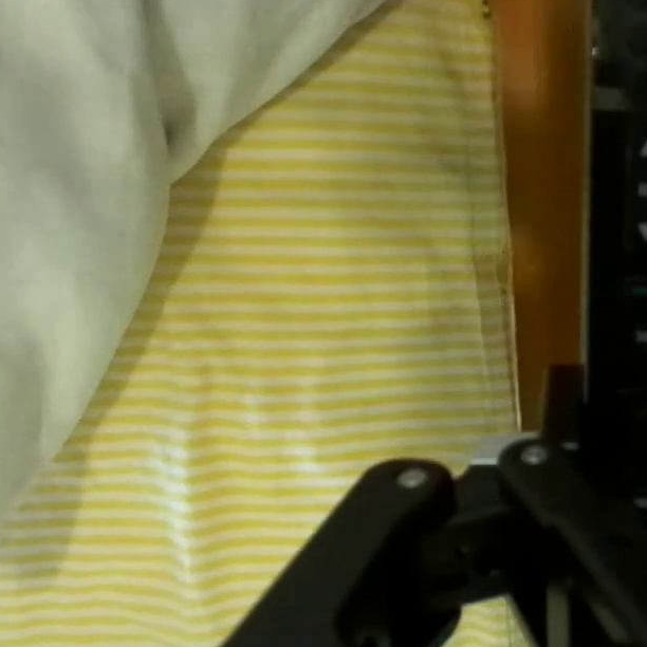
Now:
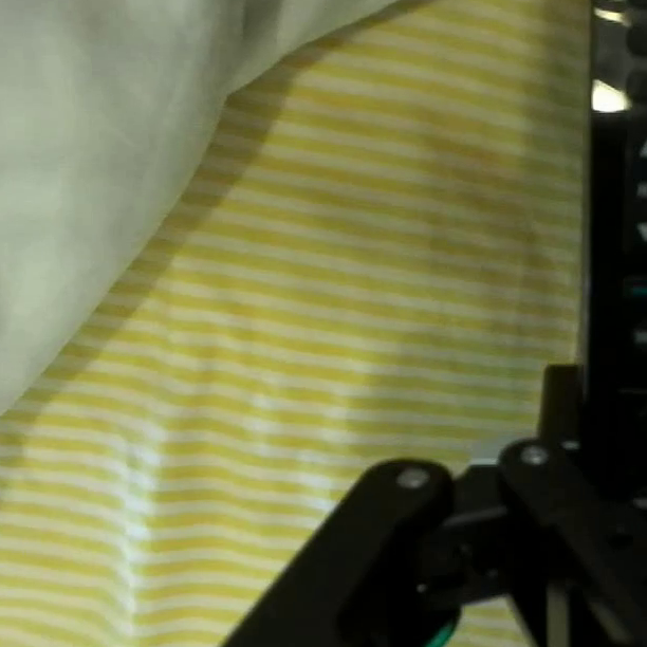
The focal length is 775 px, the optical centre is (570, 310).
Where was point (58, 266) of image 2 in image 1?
[80, 332]
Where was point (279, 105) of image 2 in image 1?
[216, 179]
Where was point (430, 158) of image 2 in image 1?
[337, 196]
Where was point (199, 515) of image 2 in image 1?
[223, 489]
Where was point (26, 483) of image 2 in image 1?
[95, 486]
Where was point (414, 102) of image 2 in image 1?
[316, 157]
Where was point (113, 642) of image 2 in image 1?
[181, 589]
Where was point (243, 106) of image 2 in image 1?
[190, 185]
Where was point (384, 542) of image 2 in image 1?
on the gripper
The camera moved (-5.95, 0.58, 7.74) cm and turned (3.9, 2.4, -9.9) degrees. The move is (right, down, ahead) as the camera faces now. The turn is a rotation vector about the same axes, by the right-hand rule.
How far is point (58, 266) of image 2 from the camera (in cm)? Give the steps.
In image 1: (80, 332)
Lens distortion: small
With the camera's turn undone = (80, 332) rotated by (-3.9, -2.4, 9.9) degrees = (32, 296)
Disparity in y = 296 - 266 = 30 px
Pixels from centre = 296 - 310 = -14 px
Depth = (focal length * move down - pixels from centre * move ahead) / disparity = (775 * 0.58 - (-14) * 7.74) / 30 = (449.5 - (-108.36)) / 30 = 557.86 / 30 = 18.6 cm
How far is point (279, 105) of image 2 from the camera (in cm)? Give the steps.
In image 1: (216, 179)
Lens distortion: small
With the camera's turn undone = (216, 179) rotated by (-3.9, -2.4, 9.9) degrees = (204, 169)
Disparity in x = 204 - 279 = -75 px
Pixels from centre = 204 - 570 = -366 px
Depth = (focal length * move right - pixels from centre * move ahead) / disparity = (775 * (-5.95) - (-366) * 7.74) / (-75) = (-4611.25 - (-2832.84)) / (-75) = -1778.41 / (-75) = 23.7 cm
